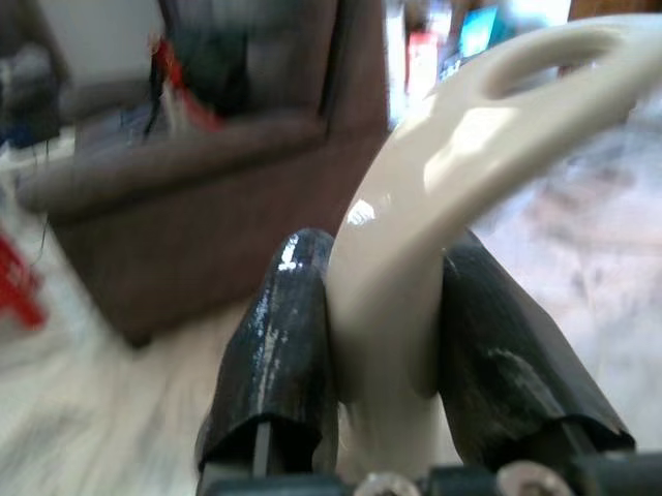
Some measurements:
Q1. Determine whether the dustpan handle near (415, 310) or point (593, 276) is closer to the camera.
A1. The dustpan handle near (415, 310) sits closer.

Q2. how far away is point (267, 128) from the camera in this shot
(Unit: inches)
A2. It's roughly 37 in from the lens.

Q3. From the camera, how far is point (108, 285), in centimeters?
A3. It's roughly 95 cm from the lens.

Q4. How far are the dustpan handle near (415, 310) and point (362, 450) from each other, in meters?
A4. Somewhere around 0.04 m.

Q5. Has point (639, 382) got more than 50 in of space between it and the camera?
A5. No.

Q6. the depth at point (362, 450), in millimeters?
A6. That's 82 mm.

